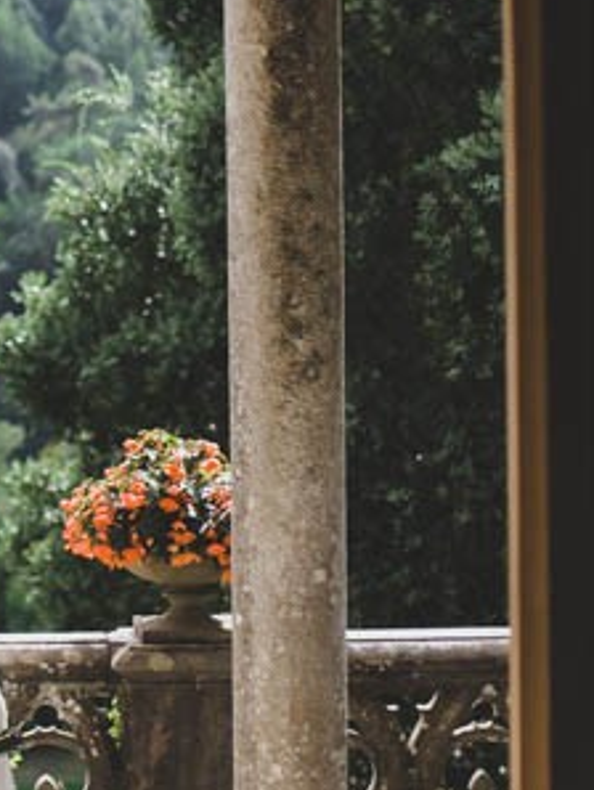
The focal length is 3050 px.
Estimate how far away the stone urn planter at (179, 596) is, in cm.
870.3
